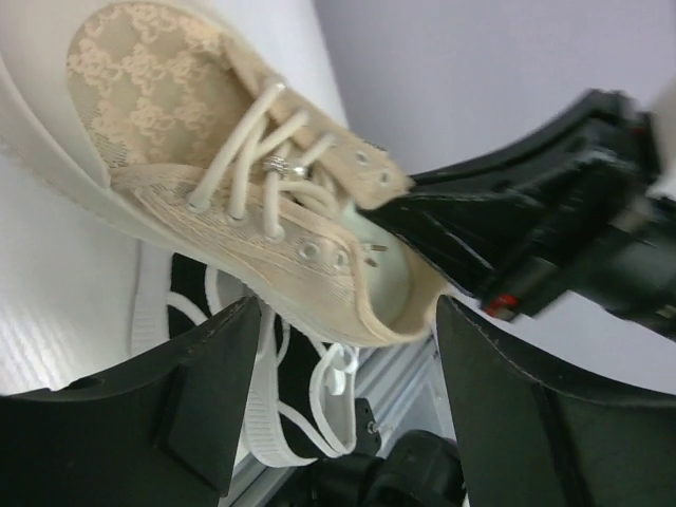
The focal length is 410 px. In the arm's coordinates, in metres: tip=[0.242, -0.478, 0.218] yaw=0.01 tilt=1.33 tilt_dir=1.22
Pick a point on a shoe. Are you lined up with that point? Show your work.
Shoe: pixel (146, 111)
Going straight down, the gripper lands at: (93, 334)
Error right in the picture ~ -0.061 m, after correcting for the viewing angle (in raw pixels, the point is right of the landing spot)
Error up in the picture ~ 0.064 m
Picture right, in the arm's axes = (cos(yaw), sin(yaw)) = (cos(0.01), sin(0.01)) = (1.000, 0.010)
Picture up, in the arm's axes = (-sin(yaw), cos(yaw)) = (-0.010, 1.000)
Move = error right * picture right + error up * picture up = -0.061 * (1.000, 0.010) + 0.064 * (-0.010, 1.000) = (-0.062, 0.063) m
New position = tip + move = (0.242, -0.478) + (-0.062, 0.063) = (0.180, -0.415) m
Distance to move = sqrt((-0.062)**2 + 0.063**2) = 0.088 m
Lined up (within 0.02 m)? 0.088 >= 0.02, so no
